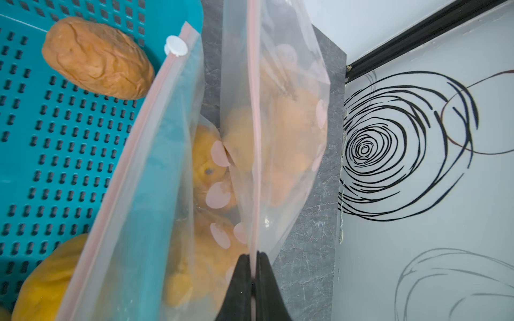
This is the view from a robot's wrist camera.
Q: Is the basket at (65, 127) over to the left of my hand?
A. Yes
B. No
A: A
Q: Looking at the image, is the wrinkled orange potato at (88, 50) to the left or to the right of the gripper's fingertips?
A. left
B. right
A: A
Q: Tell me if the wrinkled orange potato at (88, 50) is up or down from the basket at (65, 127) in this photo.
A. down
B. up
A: B
